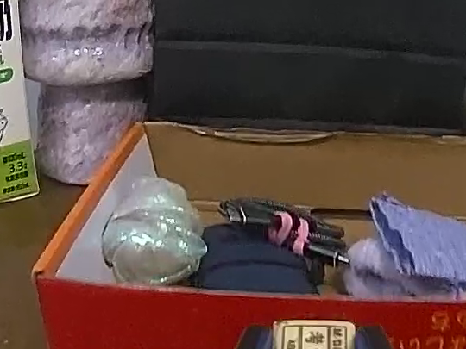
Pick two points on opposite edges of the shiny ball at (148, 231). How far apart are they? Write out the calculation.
Physical span ≈ 5.9 cm
Opposite edges: (101, 231), (203, 231)
Apparent span = 203 − 101 = 102 px
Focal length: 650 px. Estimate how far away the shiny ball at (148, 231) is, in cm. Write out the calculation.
Depth = focal length × physical span / apparent span = 650 × 5.9 / 102 = 37.6 cm
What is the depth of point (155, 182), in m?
0.377
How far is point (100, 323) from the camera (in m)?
0.277
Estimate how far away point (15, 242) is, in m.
0.437
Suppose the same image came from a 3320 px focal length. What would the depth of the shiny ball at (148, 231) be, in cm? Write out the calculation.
Depth = focal length × physical span / apparent span = 3320 × 5.9 / 102 = 192.0 cm
